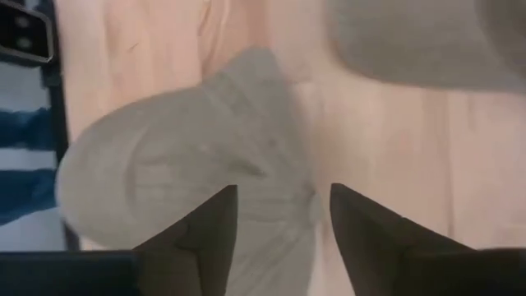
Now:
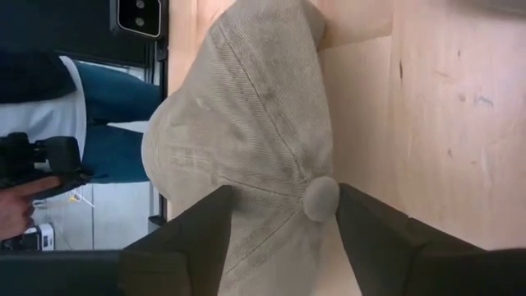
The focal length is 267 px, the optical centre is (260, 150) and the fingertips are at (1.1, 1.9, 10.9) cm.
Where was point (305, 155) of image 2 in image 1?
[304, 180]
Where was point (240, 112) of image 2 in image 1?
[252, 149]
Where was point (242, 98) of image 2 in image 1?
[253, 143]
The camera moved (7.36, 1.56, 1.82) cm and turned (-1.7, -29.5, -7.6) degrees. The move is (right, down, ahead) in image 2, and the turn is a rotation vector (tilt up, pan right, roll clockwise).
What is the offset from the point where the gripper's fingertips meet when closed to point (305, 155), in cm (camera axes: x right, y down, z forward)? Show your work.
In image 1: (304, 180)
Lens distortion: small
Corrected for the turn = (304, 180) rotated by (1.7, 29.5, 7.6) degrees = (468, 196)
Parallax in x = 468 - 305 = 163 px
Pixels from centre = 468 - 260 = 208 px
Depth = (focal length · move right - pixels from centre · move ahead) / parallax = (267 · 7.36 - 208 · 1.82) / 163 = (1965.12 - 378.56) / 163 = 1586.56 / 163 = 9.7 cm
Right of the camera = (x - centre x) · depth / focal length = (305 - 260) · 9.7 / 267 = 1.6 cm
Down from the camera = (y - centre y) · depth / focal length = (155 - 150) · 9.7 / 267 = 0.2 cm
Offset = (right, down, depth) - fingertips = (1.6, 0.2, 9.7) - (1.1, 1.9, 10.9) = (0.5, -1.7, -1.2) cm
Is that point where the fingertips would close? no
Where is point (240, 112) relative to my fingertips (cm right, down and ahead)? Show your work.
In image 1: (252, 149)
Lens distortion: small
Corrected for the turn = (252, 149) rotated by (1.7, 29.5, 7.6) degrees = (401, 149)
Parallax in x = 401 - 240 = 161 px
Pixels from centre = 401 - 260 = 141 px
Depth = (focal length · move right - pixels from centre · move ahead) / parallax = (267 · 7.36 - 141 · 1.82) / 161 = (1965.12 - 256.62) / 161 = 1708.5 / 161 = 10.6 cm
Right of the camera = (x - centre x) · depth / focal length = (240 - 260) · 10.6 / 267 = -0.8 cm
Down from the camera = (y - centre y) · depth / focal length = (112 - 150) · 10.6 / 267 = -1.5 cm
Offset = (right, down, depth) - fingertips = (-0.8, -1.5, 10.6) - (1.1, 1.9, 10.9) = (-1.9, -3.4, -0.3) cm
Is that point where the fingertips would close? no
